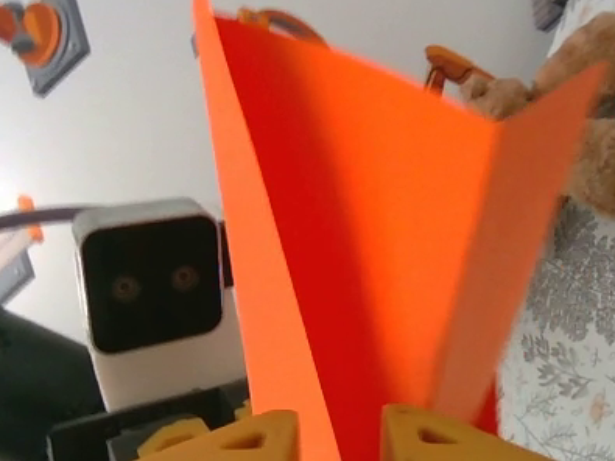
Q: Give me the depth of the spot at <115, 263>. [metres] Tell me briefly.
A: Depth: 0.188 m.
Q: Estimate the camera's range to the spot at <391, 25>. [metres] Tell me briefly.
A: Somewhere near 0.681 m.
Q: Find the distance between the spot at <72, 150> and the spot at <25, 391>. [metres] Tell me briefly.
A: Straight line: 0.497 m.
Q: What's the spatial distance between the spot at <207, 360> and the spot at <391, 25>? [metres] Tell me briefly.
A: Estimated: 0.561 m.
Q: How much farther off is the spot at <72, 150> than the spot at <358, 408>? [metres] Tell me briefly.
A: Close to 0.582 m.
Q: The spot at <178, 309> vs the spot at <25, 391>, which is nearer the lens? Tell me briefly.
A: The closer one is the spot at <178, 309>.
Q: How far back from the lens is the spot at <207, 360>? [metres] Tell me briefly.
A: That's 0.209 m.
